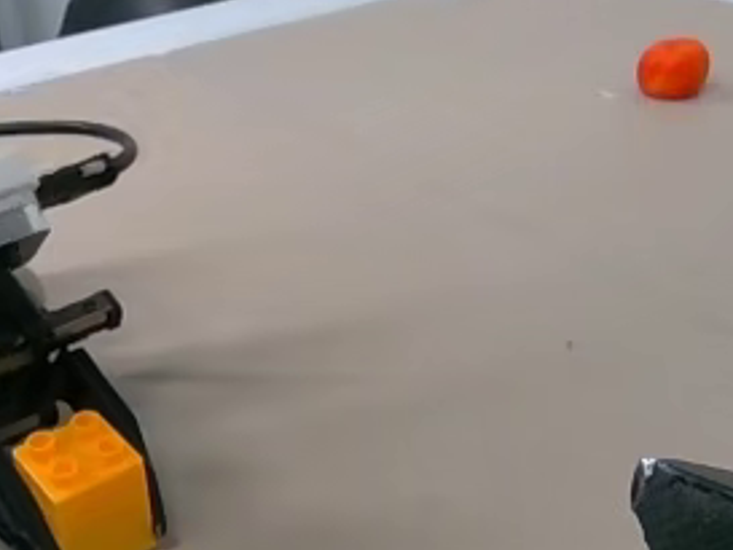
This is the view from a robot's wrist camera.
[request] What is the distance between the camera and point (x=594, y=261)?
[a] 122.2 cm
[b] 32.4 cm
[c] 78.5 cm
[d] 50.5 cm
[reply] [d] 50.5 cm
[request] What's the distance to point (x=331, y=350) from the camera position?
[a] 29.4 cm
[b] 43.8 cm
[reply] [b] 43.8 cm
[request] ok so point (x=33, y=76) and point (x=728, y=315), which one is further away from the camera in this shot
[a] point (x=33, y=76)
[b] point (x=728, y=315)
[reply] [a] point (x=33, y=76)
[request] I want to know how far point (x=594, y=261) is from point (x=33, y=76).
[a] 16.8 cm
[b] 48.6 cm
[c] 82.7 cm
[d] 28.6 cm
[reply] [b] 48.6 cm
[request] How much distance lies between point (x=146, y=71) and point (x=651, y=122), point to point?
[a] 35.7 cm
[b] 65.4 cm
[reply] [a] 35.7 cm
[request] Compute the norm of the vector from point (x=592, y=272) to point (x=728, y=315).
[a] 19.6 cm
[b] 6.2 cm
[c] 11.0 cm
[reply] [b] 6.2 cm
